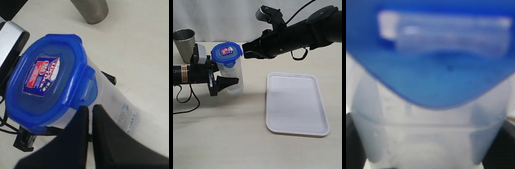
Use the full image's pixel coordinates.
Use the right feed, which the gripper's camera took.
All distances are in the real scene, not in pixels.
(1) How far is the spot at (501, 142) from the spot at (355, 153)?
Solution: 0.072m
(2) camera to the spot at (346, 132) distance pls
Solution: 0.076m
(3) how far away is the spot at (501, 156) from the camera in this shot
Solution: 0.086m
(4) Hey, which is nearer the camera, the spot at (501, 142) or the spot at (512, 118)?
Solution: the spot at (501, 142)
